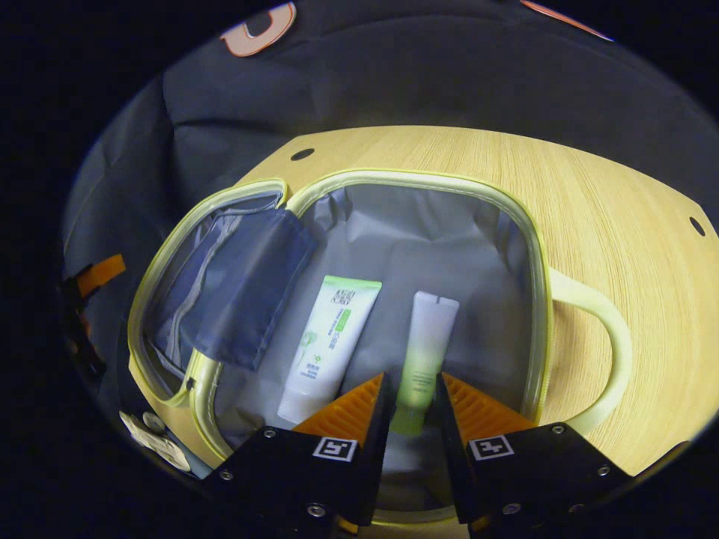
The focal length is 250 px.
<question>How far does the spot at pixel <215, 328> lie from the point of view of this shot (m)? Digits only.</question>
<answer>0.16</answer>
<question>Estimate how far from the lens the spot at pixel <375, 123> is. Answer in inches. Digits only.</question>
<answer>20</answer>
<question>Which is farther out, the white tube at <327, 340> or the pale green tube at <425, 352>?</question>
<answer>white tube</answer>
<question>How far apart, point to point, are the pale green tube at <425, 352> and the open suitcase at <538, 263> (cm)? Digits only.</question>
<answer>10</answer>
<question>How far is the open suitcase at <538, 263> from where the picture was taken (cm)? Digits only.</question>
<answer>13</answer>
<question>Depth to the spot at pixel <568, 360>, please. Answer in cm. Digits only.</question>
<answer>14</answer>
